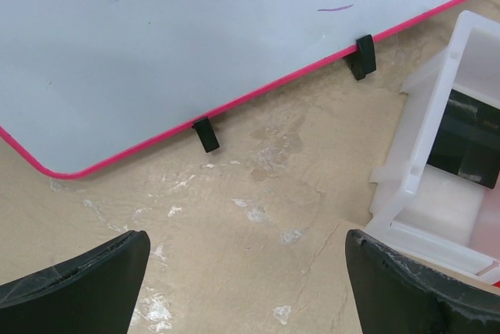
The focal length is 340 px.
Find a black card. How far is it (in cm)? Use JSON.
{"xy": [470, 140], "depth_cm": 30.3}
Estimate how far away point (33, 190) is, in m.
0.29
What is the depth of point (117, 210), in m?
0.30
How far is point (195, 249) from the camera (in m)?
0.30
